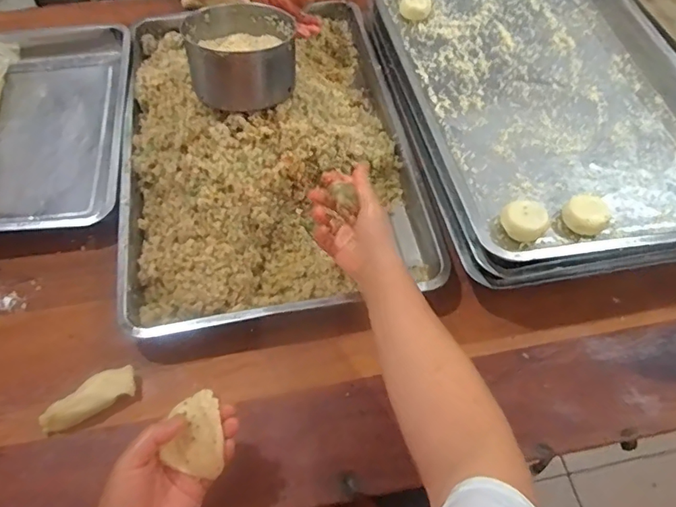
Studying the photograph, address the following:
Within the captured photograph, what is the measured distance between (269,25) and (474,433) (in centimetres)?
56.7

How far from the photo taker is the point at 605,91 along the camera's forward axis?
74.6cm

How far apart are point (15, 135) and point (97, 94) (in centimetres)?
13.8

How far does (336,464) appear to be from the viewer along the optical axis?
0.519 metres

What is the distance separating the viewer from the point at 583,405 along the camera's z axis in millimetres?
554

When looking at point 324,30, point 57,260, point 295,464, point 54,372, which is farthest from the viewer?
point 324,30

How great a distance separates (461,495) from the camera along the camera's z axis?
348 millimetres

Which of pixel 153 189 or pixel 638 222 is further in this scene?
pixel 153 189

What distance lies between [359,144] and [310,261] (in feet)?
0.583

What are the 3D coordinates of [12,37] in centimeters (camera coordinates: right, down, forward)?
(-53.5, -35.5, 81.8)

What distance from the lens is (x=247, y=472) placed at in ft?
1.654

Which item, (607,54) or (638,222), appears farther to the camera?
(607,54)

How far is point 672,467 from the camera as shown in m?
1.137

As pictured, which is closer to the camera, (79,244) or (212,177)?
(212,177)

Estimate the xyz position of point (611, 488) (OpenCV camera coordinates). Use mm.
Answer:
(648, 557, 1178)

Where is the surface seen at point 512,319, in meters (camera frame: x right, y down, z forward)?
(0.216, 0.081, 0.616)

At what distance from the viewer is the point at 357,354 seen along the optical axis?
22.65 inches

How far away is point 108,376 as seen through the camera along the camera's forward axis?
0.537m

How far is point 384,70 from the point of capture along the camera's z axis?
2.606ft

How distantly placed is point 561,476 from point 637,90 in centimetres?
82.8

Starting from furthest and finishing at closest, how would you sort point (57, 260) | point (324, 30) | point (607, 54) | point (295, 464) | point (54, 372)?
point (324, 30), point (607, 54), point (57, 260), point (54, 372), point (295, 464)

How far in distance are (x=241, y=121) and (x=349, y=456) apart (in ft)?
1.372

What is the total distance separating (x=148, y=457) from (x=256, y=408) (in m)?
0.136
